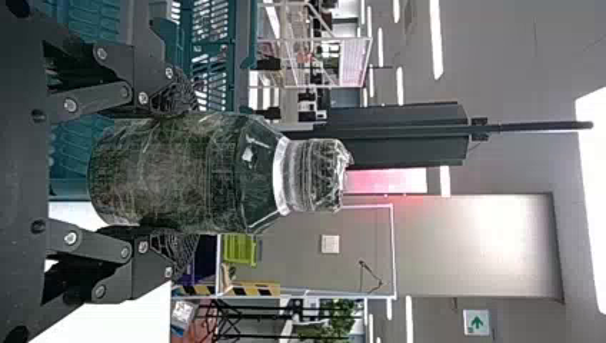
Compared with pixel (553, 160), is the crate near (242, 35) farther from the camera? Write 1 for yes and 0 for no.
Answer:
0
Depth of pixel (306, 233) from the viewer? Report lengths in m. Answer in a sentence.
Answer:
In this image, the depth of pixel (306, 233) is roughly 2.23 metres.
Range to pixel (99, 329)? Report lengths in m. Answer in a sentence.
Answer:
Pixel (99, 329) sits 0.53 metres from the camera.
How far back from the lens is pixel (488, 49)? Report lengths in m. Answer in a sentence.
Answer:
The image puts pixel (488, 49) at a depth of 3.02 metres.
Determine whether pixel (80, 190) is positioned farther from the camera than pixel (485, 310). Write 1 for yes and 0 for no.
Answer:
0
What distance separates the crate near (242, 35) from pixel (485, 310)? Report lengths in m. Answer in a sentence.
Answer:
From the crate near (242, 35) to pixel (485, 310) it is 3.21 metres.
